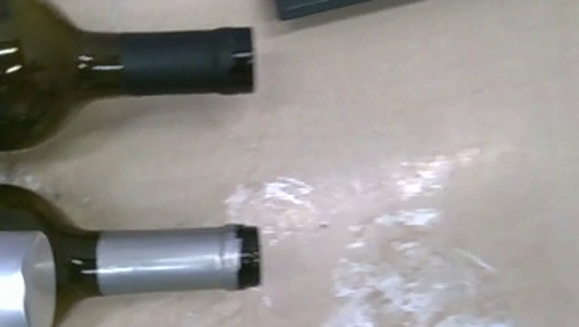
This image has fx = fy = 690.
1. From this vantage point, how far off is pixel (45, 26)? Report lengths in metres.
0.289 m.
2. distance pixel (399, 31) and pixel (206, 155)
Report lengths in metres.
0.124 m.
3. Looking at this photo, what's the depth of pixel (399, 31)? Report lengths in metres.
0.382 m.
